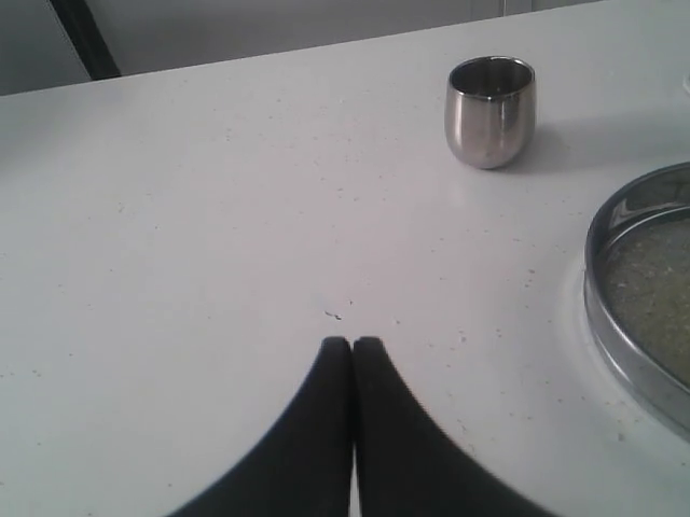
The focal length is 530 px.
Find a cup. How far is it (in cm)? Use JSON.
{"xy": [491, 110], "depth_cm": 42.0}
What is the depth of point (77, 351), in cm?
37.7
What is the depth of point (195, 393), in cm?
33.7
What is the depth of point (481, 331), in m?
0.342
